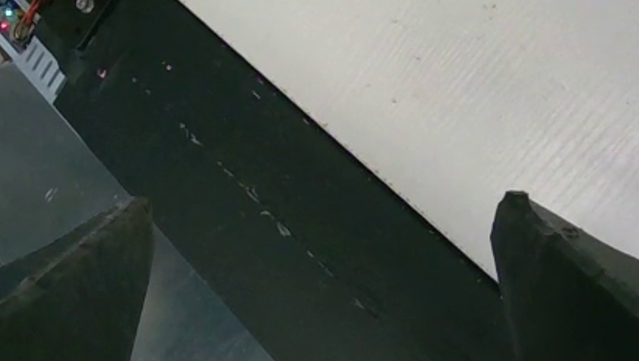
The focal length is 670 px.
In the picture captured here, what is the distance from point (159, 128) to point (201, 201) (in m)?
0.064

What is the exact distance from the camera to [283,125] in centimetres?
43.6

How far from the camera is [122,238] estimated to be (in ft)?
0.420

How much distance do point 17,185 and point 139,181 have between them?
123 millimetres

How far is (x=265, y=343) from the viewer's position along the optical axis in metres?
0.435

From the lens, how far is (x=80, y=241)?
11.2 centimetres

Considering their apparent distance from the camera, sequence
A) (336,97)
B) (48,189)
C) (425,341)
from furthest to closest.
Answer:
1. (48,189)
2. (336,97)
3. (425,341)

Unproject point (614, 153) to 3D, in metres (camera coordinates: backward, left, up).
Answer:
(-0.351, -0.156, 0.015)

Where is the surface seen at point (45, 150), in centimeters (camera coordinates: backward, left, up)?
(-52.5, 21.4, 2.4)

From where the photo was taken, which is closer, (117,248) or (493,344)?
(117,248)

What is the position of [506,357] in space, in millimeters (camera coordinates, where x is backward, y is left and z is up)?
(-372, -102, -95)

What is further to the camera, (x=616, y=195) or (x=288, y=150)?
(x=288, y=150)

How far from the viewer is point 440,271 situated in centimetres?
38.9

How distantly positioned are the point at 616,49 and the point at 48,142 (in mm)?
410

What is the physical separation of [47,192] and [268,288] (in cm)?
20.6

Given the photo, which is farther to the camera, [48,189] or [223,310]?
[48,189]

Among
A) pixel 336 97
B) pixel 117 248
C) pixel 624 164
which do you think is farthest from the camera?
pixel 336 97

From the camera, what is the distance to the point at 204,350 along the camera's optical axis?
1.492 ft

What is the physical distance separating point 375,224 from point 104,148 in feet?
0.719

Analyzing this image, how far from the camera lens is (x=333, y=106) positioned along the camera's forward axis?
0.422m

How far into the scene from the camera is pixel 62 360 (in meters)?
0.102

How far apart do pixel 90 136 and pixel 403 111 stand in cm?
24.5

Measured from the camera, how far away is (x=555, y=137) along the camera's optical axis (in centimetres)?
36.4
